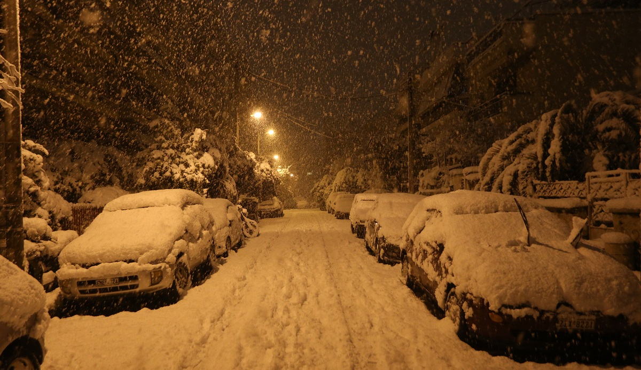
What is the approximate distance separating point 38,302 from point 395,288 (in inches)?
211

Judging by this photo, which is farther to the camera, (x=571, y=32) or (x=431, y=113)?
(x=431, y=113)

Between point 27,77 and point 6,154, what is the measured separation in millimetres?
9047

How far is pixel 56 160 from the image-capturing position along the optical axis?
1288 centimetres

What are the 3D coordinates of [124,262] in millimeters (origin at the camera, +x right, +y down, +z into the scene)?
(-3071, 1215, 6016)

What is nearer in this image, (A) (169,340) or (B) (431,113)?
(A) (169,340)

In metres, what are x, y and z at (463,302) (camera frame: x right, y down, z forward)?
(1.67, 1.37, 4.46)

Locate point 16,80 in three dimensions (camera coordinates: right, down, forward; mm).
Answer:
(-4419, -1521, 5570)

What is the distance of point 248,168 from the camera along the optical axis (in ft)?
77.8

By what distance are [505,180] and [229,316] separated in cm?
1001

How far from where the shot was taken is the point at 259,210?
1095 inches

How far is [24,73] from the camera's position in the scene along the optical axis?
1225cm

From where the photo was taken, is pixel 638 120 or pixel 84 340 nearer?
pixel 84 340

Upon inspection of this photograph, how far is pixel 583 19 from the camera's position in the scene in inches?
831

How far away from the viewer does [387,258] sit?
9211mm

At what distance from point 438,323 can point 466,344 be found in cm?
65

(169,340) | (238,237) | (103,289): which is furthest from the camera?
(238,237)

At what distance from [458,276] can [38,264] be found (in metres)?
7.26

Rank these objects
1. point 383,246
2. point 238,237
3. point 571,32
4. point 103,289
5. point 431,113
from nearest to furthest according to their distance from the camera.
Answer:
point 103,289 → point 383,246 → point 238,237 → point 571,32 → point 431,113

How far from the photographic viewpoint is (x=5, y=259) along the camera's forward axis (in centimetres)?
365

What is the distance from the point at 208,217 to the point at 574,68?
72.1 ft

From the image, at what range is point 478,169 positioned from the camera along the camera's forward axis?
14.7 metres

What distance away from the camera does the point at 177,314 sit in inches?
226
